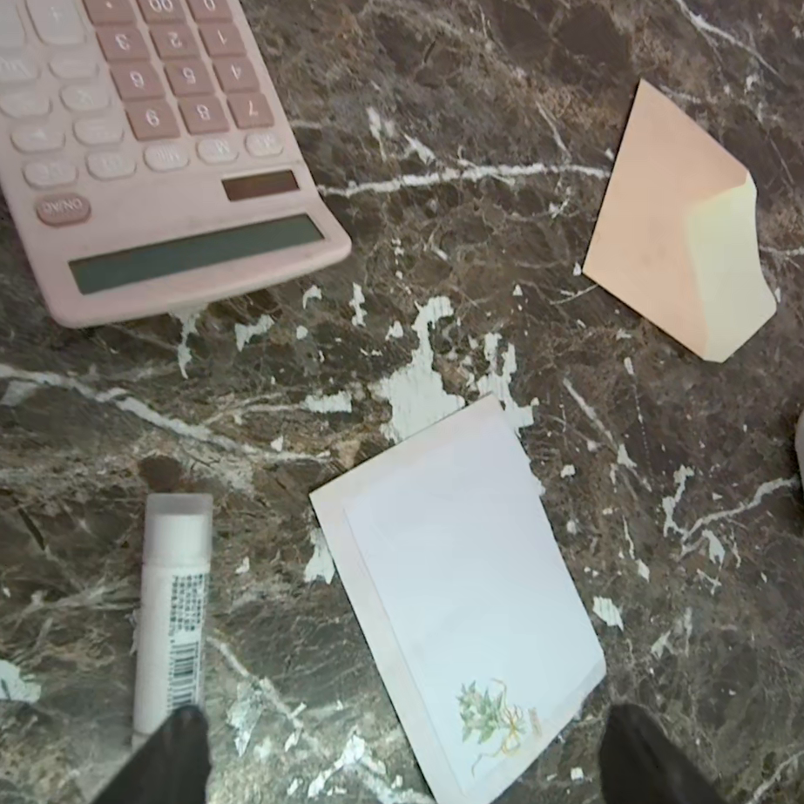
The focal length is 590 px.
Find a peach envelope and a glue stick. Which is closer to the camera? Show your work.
Peach envelope: at (672, 249), depth ≈ 40.6 cm
Glue stick: at (178, 515), depth ≈ 22.3 cm
Depths: 22.3 < 40.6
Closer to the camera: glue stick
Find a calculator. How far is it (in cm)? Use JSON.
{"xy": [166, 206], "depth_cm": 23.3}
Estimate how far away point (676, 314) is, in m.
0.401
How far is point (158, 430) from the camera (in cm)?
24.6
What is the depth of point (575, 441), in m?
0.352
